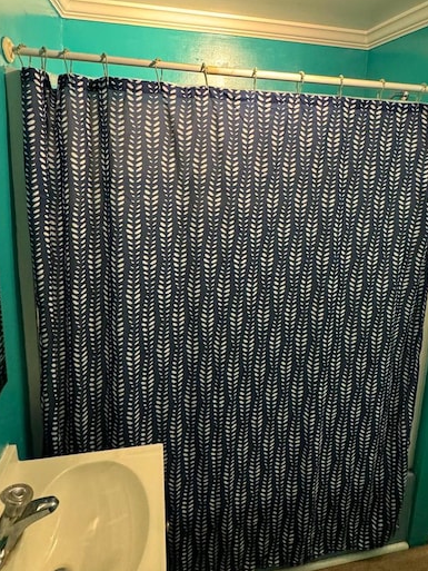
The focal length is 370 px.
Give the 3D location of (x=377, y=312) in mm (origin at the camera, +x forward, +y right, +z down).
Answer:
(1492, 653, 89)

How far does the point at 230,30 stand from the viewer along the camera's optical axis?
1781 millimetres

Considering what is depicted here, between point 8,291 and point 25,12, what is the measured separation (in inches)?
36.9

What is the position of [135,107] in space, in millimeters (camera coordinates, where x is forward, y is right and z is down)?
(1081, -241, -551)

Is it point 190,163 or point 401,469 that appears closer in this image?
point 190,163

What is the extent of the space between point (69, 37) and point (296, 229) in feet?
5.06

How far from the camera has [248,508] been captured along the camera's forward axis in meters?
1.72

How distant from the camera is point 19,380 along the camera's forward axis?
1.36m

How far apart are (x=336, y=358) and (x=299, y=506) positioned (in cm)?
68

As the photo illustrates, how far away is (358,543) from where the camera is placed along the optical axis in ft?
6.19

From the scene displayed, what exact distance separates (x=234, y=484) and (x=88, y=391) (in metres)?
0.71

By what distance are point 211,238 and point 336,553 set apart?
1608mm

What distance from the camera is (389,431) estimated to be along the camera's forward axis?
1.72 meters

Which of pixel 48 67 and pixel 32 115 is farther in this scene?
pixel 48 67

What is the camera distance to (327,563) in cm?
191

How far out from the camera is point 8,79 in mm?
1059

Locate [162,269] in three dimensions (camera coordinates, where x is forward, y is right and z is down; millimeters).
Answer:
(1293, -169, -69)

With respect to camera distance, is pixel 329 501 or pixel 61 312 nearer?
pixel 61 312

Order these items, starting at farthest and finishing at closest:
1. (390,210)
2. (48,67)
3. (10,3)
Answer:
(48,67) → (390,210) → (10,3)

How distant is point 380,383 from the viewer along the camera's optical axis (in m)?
1.61

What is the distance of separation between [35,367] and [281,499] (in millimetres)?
1130

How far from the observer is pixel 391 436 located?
173 cm

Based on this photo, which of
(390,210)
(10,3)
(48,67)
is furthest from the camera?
(48,67)
